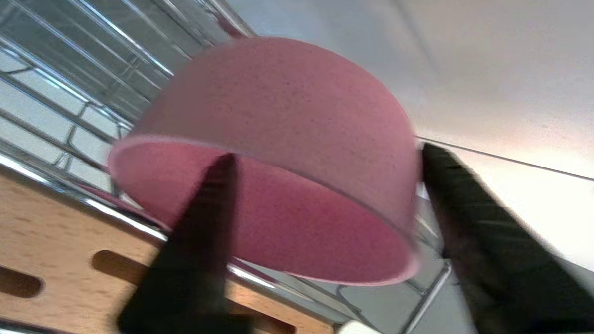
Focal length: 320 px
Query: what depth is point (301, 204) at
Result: Approximately 6.7 inches.
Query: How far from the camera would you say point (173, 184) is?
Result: It's about 5.7 inches away.
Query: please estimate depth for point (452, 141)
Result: The camera is 11.8 inches from point (452, 141).
